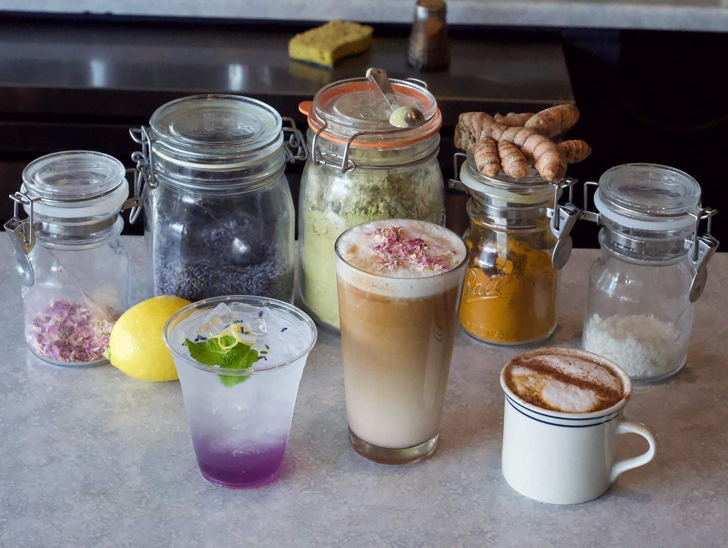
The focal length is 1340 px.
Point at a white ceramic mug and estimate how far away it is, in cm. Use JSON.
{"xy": [567, 443], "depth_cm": 85.7}
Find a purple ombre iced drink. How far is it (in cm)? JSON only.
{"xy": [239, 391], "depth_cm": 85.8}
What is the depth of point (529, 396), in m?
0.868
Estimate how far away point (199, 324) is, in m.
0.895
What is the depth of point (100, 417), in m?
0.941
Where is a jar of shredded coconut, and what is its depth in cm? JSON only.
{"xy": [646, 269], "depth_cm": 97.6}
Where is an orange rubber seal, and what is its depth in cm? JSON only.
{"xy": [362, 86], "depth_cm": 104.5}
